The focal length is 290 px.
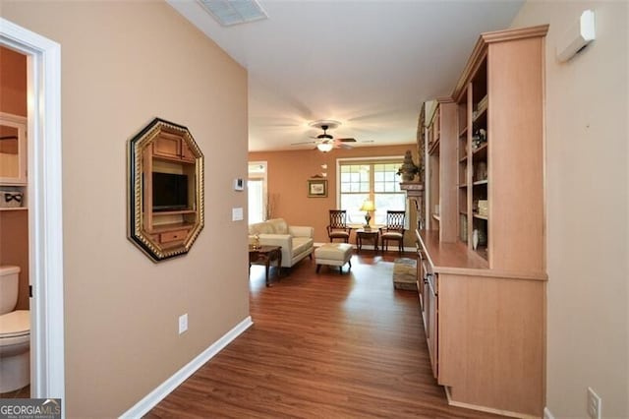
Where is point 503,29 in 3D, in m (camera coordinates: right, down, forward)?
(1.51, -1.44, 2.31)

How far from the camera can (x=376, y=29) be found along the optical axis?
2297 mm

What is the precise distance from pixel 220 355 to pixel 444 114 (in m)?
3.09

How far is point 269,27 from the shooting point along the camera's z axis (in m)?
2.26

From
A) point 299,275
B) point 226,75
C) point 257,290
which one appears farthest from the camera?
point 299,275

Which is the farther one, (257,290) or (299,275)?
(299,275)

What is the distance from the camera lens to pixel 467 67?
86.4 inches

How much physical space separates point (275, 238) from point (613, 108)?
14.1 feet

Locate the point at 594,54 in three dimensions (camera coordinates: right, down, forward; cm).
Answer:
(123, -68, 127)

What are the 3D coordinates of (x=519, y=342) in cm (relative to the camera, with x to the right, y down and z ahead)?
(124, 81, 175)

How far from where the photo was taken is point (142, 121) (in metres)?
1.83

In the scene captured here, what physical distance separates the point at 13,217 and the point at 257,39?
7.63 ft

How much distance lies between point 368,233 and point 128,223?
5.81 m

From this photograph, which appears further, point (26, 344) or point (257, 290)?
point (257, 290)

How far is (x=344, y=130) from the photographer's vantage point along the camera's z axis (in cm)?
575

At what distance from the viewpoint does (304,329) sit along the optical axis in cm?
297

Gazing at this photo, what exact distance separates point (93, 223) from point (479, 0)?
2781 millimetres

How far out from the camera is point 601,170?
1229mm

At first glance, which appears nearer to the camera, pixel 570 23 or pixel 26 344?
pixel 570 23

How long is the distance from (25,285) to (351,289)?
137 inches

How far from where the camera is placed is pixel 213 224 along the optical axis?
252 centimetres

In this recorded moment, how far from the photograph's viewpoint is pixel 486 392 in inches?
71.7

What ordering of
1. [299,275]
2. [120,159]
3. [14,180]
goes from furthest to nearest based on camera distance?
1. [299,275]
2. [14,180]
3. [120,159]
